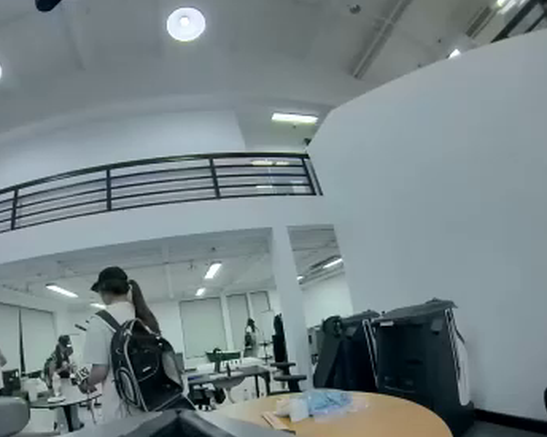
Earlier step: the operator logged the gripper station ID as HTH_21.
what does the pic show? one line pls A big white workspace with a mezzanine, a person wearing a backpack, a round wooden table and large black cases on the right.
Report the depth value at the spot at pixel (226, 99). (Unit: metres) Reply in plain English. It's 4.17 m away.
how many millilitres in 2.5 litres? 2500 mL
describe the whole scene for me A large white indoor space with a high ceiling and an upper level behind a black railing. A person in a cap with a ponytail and a black backpack stands left of center, with desks, chairs and other people further back. A round wooden table with some light blue and white items on it is in the foreground, next to large black cases by the wall on the right.
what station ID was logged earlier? HTH_21
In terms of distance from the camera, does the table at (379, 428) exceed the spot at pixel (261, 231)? No
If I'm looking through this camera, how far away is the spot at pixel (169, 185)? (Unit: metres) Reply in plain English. Around 3.07 m.
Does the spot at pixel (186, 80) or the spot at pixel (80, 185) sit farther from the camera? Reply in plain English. It's the spot at pixel (186, 80).
